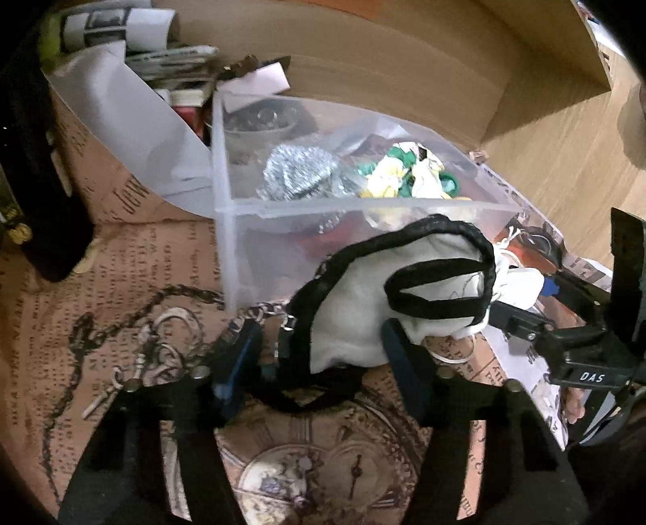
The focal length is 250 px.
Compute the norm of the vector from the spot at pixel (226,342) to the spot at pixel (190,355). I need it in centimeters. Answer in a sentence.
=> The distance from the spot at pixel (226,342) to the spot at pixel (190,355) is 2.2 cm.
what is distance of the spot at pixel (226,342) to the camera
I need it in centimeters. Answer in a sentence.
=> The estimated depth of the spot at pixel (226,342) from the camera is 12.1 cm.
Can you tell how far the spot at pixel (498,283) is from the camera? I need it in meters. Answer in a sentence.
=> The camera is separated from the spot at pixel (498,283) by 0.137 m.
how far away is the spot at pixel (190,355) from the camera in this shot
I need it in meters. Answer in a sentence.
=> Looking through the camera, the spot at pixel (190,355) is about 0.109 m away.
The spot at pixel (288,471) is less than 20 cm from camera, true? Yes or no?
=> Yes.
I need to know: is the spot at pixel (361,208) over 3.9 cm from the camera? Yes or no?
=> Yes.
